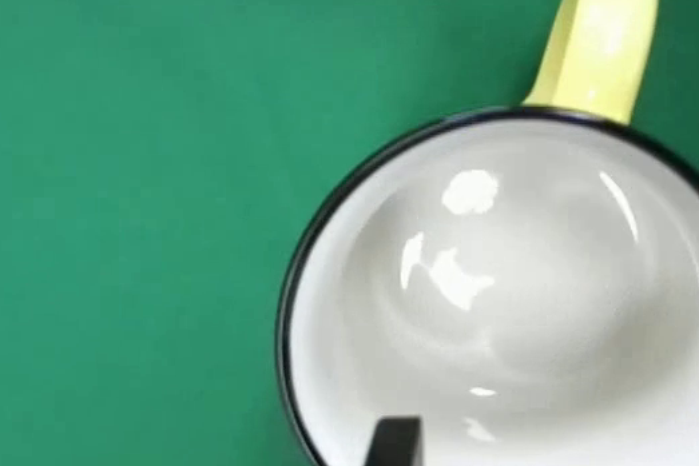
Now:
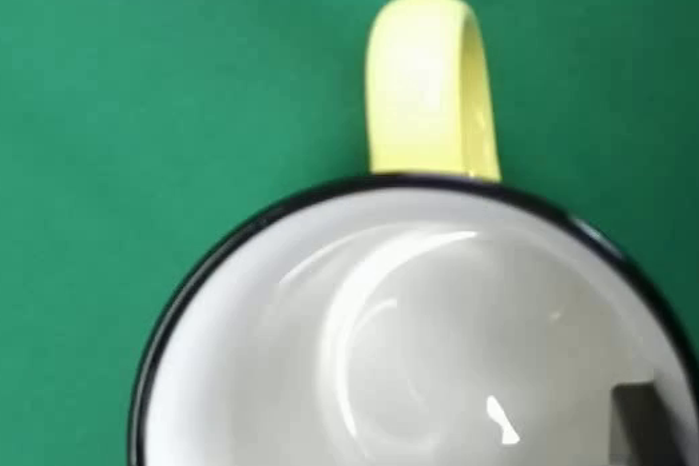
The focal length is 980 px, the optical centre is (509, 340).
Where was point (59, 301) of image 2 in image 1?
[173, 206]
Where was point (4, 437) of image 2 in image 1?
[134, 323]
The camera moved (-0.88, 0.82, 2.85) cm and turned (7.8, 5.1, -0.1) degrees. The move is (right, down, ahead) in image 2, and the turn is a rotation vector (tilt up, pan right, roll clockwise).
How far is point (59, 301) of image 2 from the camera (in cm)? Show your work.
Match in image 1: (173, 206)
Lens distortion: small
With the camera's turn undone = (173, 206) rotated by (-7.8, -5.1, 0.1) degrees = (76, 337)
Shift in y = 337 - 301 = 36 px
Pixels from centre = 337 - 340 = -3 px
Depth = (focal length × move down - pixels from centre × move ahead) / shift = (980 × 0.82 - (-3) × 2.85) / 36 = (803.6 - (-8.55)) / 36 = 812.15 / 36 = 22.6 cm
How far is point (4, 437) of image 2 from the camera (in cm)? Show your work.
Match in image 1: (134, 323)
Lens distortion: small
With the camera's turn undone = (134, 323) rotated by (-7.8, -5.1, 0.1) degrees = (27, 458)
Shift in x = 27 - 4 = 23 px
Pixels from centre = 27 - 509 = -482 px
Depth = (focal length × move right - pixels from centre × move ahead) / shift = (980 × (-0.88) - (-482) × 2.85) / 23 = (-862.4 - (-1373.7)) / 23 = 511.3 / 23 = 22.2 cm
